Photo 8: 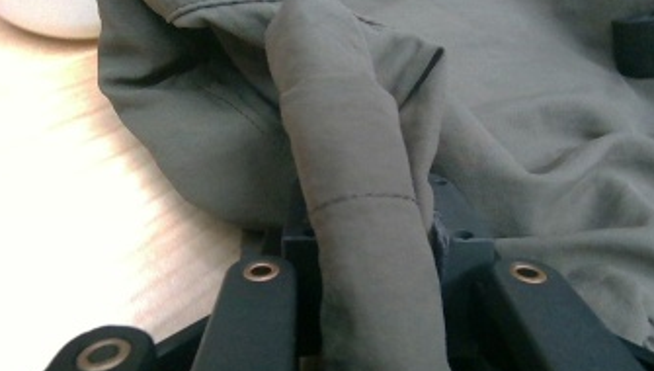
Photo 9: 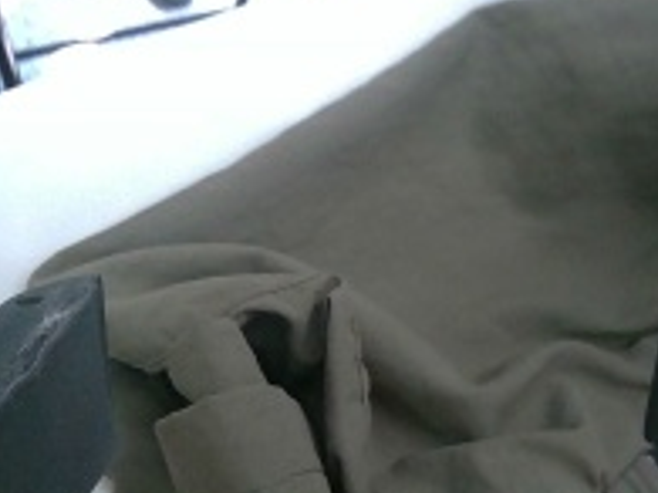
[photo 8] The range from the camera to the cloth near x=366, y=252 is 6.4 centimeters.
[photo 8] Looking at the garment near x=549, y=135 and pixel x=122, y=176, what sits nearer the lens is pixel x=122, y=176.
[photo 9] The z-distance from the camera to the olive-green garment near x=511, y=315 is 22.6 centimeters.
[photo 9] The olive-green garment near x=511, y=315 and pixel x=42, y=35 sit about 142.1 centimeters from each other.
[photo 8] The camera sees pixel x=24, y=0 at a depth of 13.2 centimeters.
